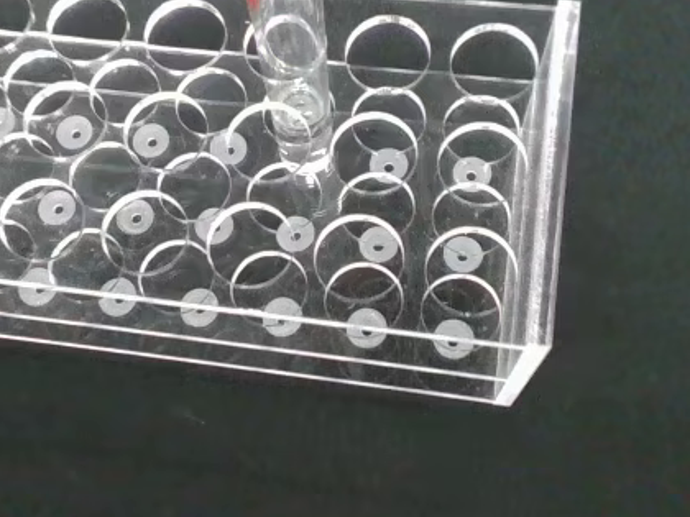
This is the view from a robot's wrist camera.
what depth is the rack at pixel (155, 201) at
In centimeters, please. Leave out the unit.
29.4

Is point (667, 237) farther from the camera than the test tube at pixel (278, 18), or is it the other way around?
point (667, 237)

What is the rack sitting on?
A dark surface

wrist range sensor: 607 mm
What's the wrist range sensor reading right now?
The wrist range sensor reads 607 mm.

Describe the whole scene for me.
A clear plastic rack with rows of round holes sits on a dark, plain surface, with its right end in view. One transparent tube stands in a hole near the top of the frame, with a bit of red at its upper end. The other holes in view look empty, and there are pale discs with small dark centers at the bottom of the rack.

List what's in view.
A clear plastic rack with round holes, a clear tube and a dark surface.

